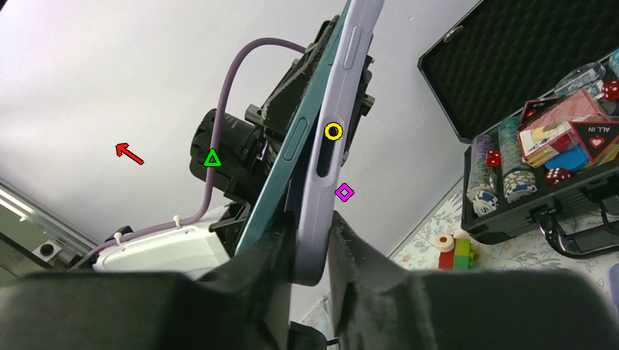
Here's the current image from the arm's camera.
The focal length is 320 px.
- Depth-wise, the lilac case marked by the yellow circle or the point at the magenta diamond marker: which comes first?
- The lilac case marked by the yellow circle is closer.
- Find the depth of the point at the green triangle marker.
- 11.4 inches from the camera.
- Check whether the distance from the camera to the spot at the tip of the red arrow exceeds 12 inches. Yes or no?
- Yes
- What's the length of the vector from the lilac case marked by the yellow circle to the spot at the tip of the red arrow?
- Approximately 27.9 inches.
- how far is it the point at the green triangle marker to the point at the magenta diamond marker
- Approximately 18.3 inches.
